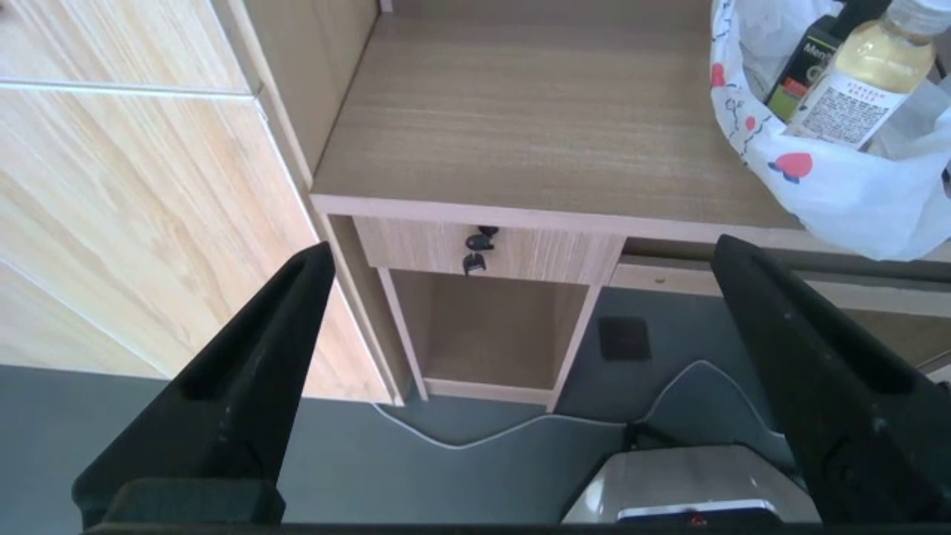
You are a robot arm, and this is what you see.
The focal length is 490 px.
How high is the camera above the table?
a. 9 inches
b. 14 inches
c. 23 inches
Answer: b
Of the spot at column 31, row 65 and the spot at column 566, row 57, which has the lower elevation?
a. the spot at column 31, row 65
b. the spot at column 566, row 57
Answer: b
